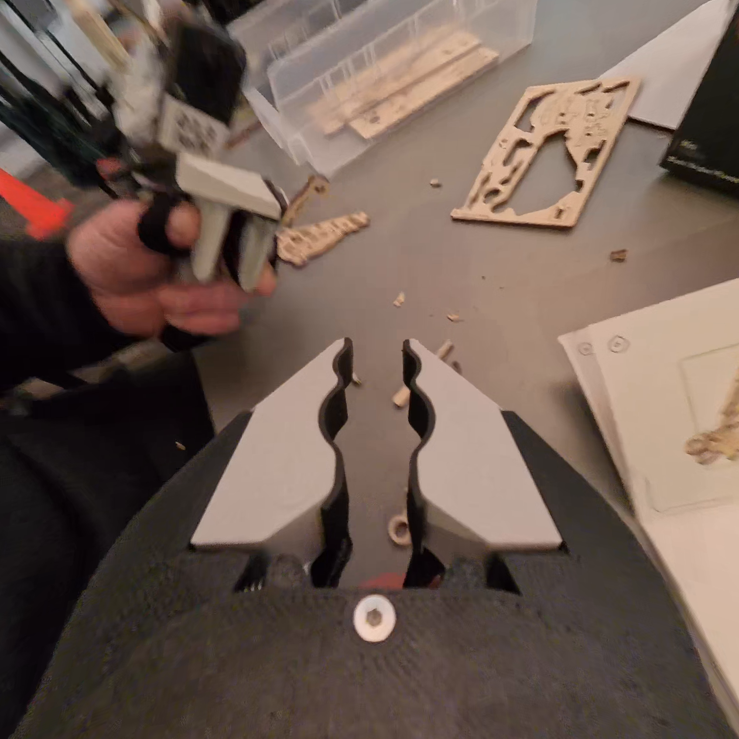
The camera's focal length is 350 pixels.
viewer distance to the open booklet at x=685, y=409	13.1cm.
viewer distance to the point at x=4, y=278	24.8cm.
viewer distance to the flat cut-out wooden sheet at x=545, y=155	28.0cm.
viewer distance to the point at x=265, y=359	27.9cm.
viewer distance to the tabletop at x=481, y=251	25.4cm.
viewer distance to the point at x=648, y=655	4.8cm.
